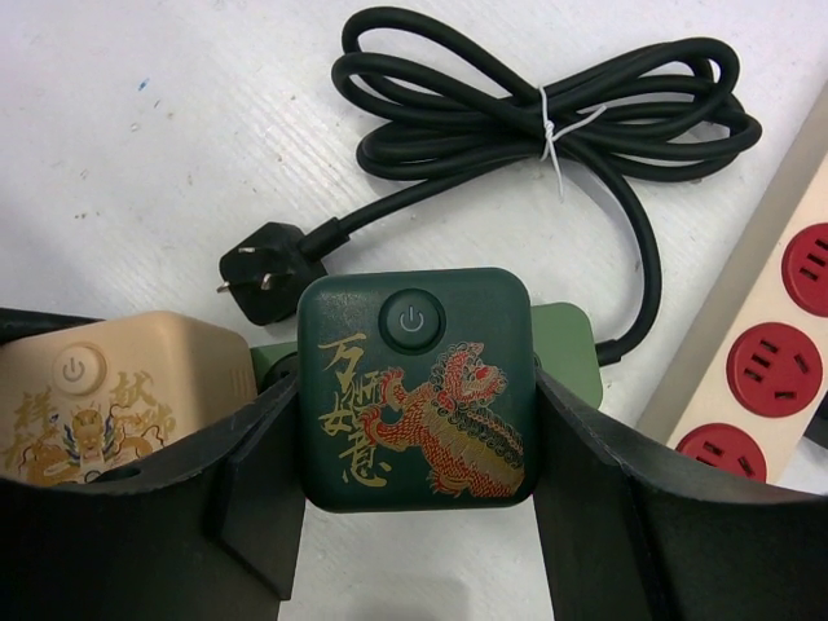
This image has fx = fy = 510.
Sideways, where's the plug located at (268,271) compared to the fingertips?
58 mm left
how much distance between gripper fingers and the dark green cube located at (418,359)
about 33 mm
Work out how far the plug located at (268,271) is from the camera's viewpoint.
about 194 mm
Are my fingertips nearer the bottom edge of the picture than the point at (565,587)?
no
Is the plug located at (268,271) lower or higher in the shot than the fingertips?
higher
